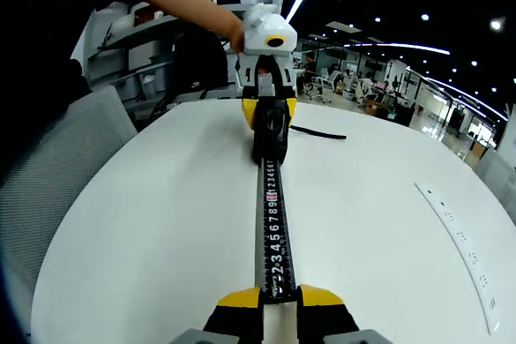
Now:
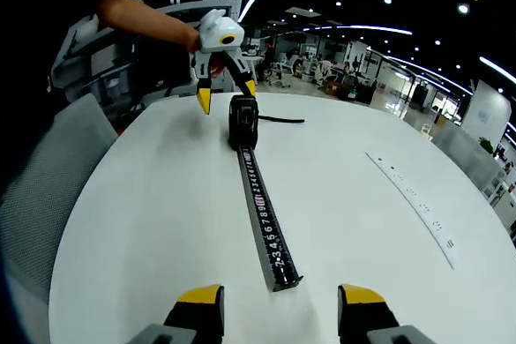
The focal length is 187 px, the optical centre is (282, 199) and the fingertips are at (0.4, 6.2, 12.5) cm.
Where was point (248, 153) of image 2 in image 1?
[272, 165]
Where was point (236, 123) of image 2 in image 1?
[262, 129]
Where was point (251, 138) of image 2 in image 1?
[279, 149]
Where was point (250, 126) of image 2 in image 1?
[277, 134]
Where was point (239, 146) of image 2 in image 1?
[262, 158]
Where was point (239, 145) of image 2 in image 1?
[262, 158]
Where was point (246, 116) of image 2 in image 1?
[272, 121]
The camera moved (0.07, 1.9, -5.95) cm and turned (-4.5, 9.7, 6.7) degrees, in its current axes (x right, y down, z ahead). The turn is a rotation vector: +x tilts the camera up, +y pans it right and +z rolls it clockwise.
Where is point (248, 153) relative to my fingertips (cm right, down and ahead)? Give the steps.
In image 1: (272, 165)
Lens distortion: too large to triangulate
Depth by eye ≈ 28.4 cm
Right of the camera ≈ -5.4 cm
Down from the camera ≈ -7.1 cm
From the fingertips = (right, down, depth) - fingertips = (-5.4, -7.1, 28.4) - (0.4, 6.2, 12.5) = (-5.8, -13.3, 15.9) cm
Between the fingers? no
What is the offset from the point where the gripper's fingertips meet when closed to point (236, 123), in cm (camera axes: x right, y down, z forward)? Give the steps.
In image 1: (262, 129)
Lens distortion: too large to triangulate
Depth by eye ≈ 27.2 cm
Right of the camera ≈ -7.3 cm
Down from the camera ≈ -11.9 cm
From the fingertips = (right, down, depth) - fingertips = (-7.3, -11.9, 27.2) - (0.4, 6.2, 12.5) = (-7.7, -18.1, 14.7) cm
Between the fingers? no
